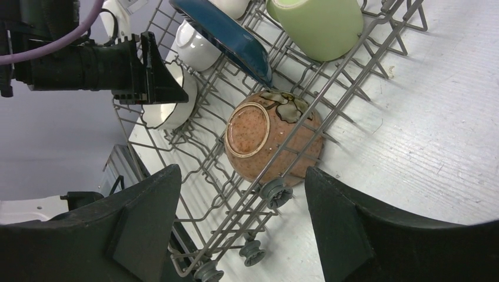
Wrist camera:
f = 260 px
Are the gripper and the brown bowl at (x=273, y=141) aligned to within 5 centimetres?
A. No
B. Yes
A
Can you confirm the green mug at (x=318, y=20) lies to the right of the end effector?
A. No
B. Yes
B
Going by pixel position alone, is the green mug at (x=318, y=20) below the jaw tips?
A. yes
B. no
B
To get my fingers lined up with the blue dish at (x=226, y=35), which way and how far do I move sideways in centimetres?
Left by 1.8 centimetres
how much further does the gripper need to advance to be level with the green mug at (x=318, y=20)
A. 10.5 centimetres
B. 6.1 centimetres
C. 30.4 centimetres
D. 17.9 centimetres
D
